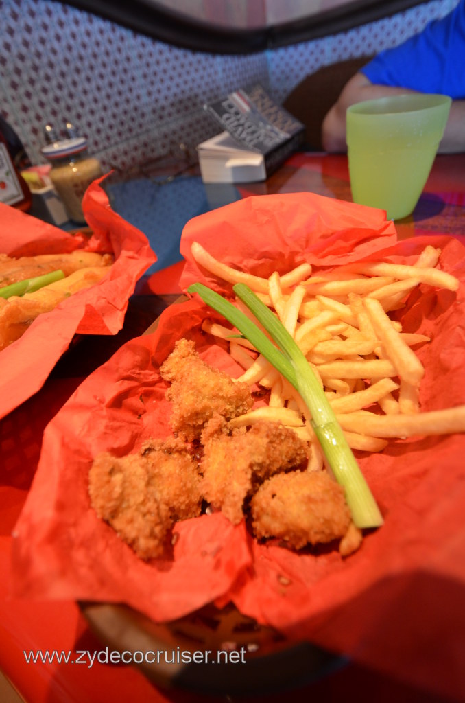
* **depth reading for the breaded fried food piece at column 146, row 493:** 21.7cm
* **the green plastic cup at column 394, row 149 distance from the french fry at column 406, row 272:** 14.6cm
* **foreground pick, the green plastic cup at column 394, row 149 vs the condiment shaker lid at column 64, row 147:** The green plastic cup
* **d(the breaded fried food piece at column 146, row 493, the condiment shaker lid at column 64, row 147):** 39.3cm
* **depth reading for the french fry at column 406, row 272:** 27.5cm
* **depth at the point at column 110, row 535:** 20.9cm
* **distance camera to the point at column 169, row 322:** 31.0cm
